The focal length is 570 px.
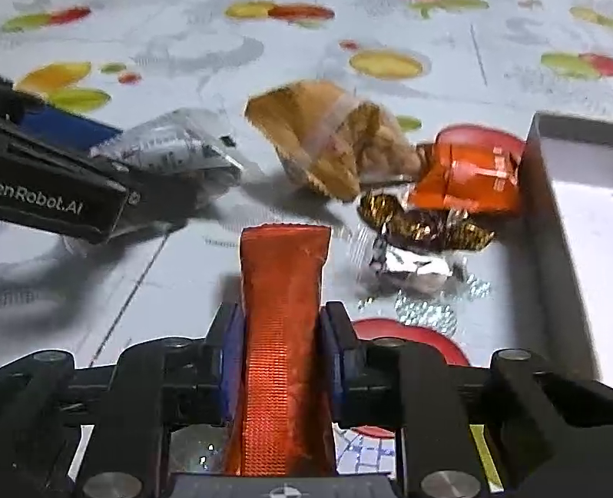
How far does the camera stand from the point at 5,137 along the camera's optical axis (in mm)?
157

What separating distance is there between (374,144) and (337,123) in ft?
0.09

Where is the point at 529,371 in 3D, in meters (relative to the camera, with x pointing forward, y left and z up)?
(0.086, -0.036, -0.020)

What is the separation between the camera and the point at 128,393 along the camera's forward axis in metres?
0.08

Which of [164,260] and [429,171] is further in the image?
[429,171]

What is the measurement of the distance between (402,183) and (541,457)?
0.22 metres

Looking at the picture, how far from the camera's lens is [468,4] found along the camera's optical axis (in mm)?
546

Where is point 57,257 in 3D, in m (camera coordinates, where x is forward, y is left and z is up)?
(0.232, 0.107, -0.006)

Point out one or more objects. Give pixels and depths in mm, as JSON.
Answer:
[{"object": "orange wrapped snack", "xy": [472, 175], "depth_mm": 251}, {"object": "tan pastry packet", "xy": [326, 137], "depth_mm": 244}, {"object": "grey tray", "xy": [548, 192], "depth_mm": 217}, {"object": "long orange-red snack stick", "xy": [282, 330], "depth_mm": 143}]

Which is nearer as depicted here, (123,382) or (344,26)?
(123,382)

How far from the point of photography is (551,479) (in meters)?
0.06

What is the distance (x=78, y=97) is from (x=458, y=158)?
0.818 ft

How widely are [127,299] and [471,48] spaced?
1.175 feet

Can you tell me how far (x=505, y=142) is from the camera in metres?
0.32

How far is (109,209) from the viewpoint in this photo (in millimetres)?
174

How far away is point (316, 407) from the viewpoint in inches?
5.08

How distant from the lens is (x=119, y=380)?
8.3 cm

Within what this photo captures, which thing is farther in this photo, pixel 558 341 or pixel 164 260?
pixel 164 260
